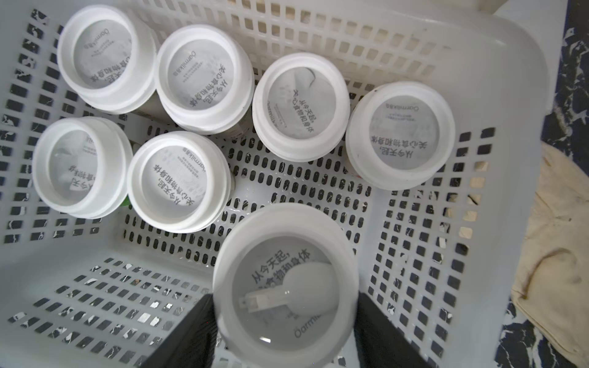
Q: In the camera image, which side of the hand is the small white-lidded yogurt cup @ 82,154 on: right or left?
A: Left.
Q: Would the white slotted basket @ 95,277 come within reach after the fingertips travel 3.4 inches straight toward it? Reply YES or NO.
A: NO.
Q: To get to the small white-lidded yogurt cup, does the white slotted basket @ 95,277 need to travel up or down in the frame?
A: Up.
